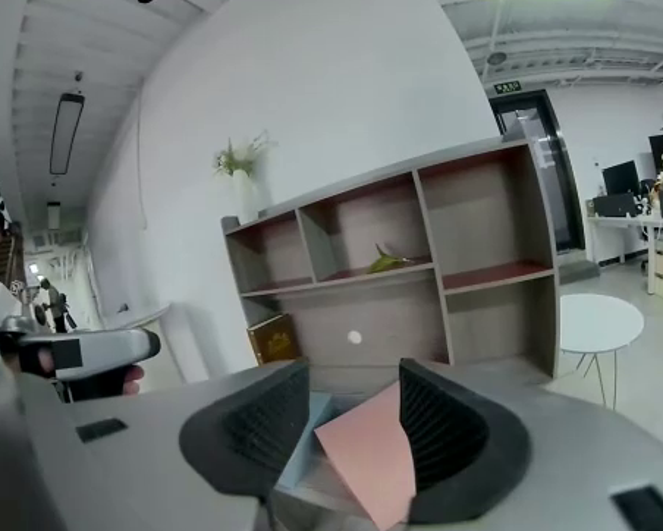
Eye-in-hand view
Point <458, 270> — depth?
=> Approximately 0.529 m.
What distance separates point <357, 220> from the camera?
=> Approximately 0.631 m.
How far does point <343, 430> lie from the point of view of this shot?
=> Approximately 0.401 m.
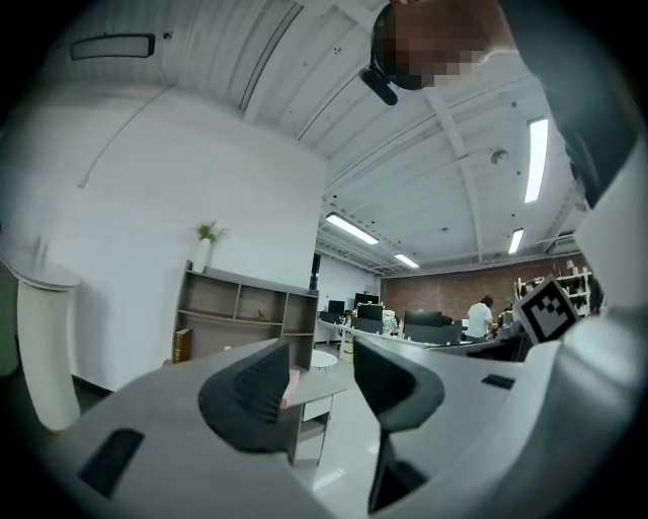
Point <253, 245> — depth?
=> Approximately 1.008 m.
What distance separates point <252, 134> from the camera?
=> Approximately 1.080 m.
How far does point <387, 199> lie from the point of view of this shot?
=> Approximately 2.178 m.
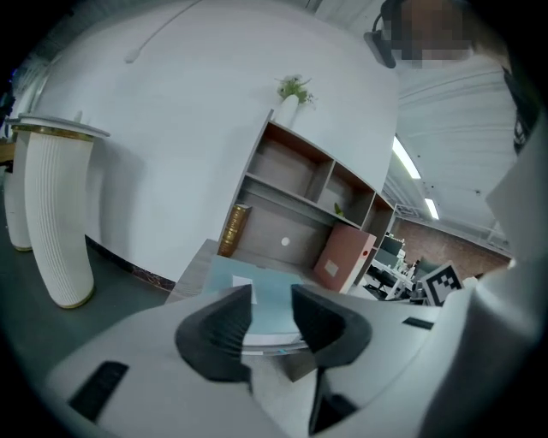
Point <310, 166> — depth?
=> Approximately 0.588 m.
What distance separates point <318, 182> from the camera?
=> Approximately 0.535 m.
How far does point <198, 157> lie from the point of view of this shot?
=> Approximately 0.486 m.
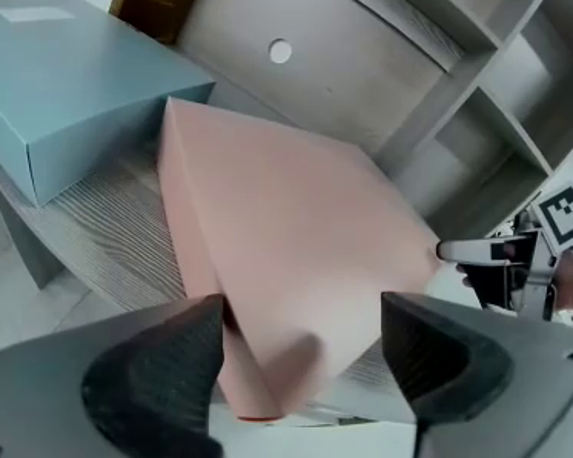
Point <122, 278> — depth?
=> Approximately 0.132 m.
What distance separates point <481, 25> from the camera?
=> Approximately 0.175 m.
How far does point <397, 42> lie from the point of view of this shot?
=> Approximately 0.310 m.
